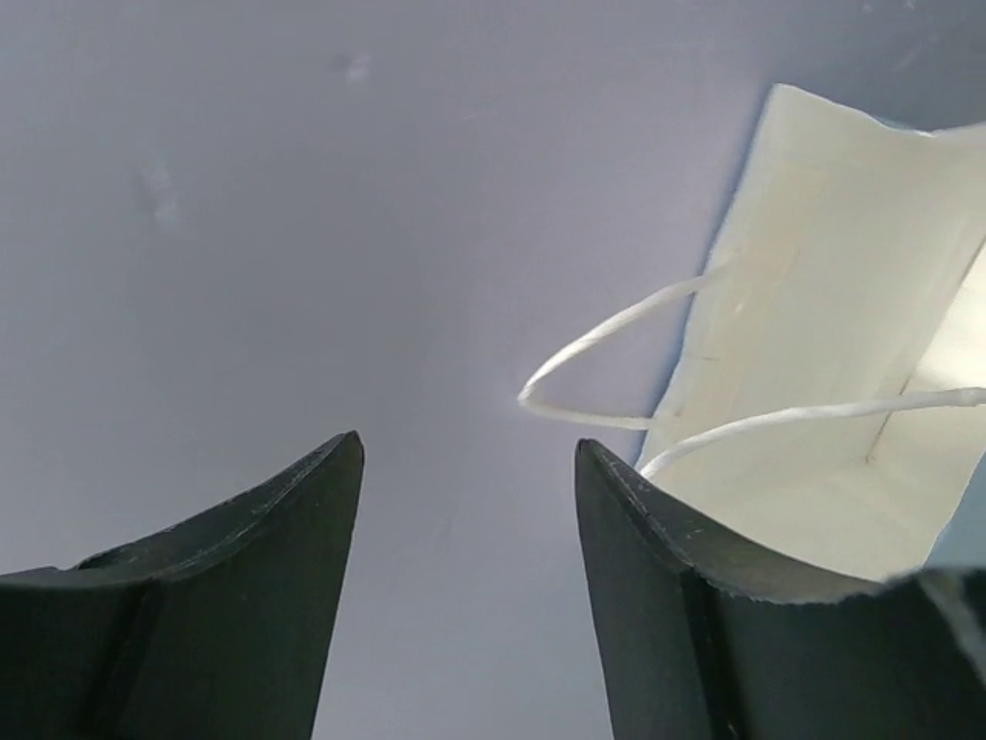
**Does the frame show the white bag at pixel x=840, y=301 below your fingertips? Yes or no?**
No.

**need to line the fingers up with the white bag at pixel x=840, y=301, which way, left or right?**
Right.

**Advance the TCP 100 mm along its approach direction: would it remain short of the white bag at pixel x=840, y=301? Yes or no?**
Yes.

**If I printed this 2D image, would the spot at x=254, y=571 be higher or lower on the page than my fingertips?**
Lower.

